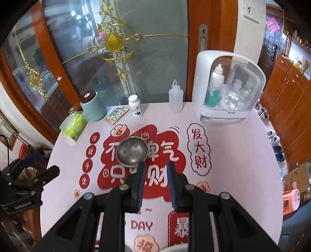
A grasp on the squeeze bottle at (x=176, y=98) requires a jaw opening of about 6.1 centimeters.
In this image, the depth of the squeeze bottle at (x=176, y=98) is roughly 46.5 centimeters.
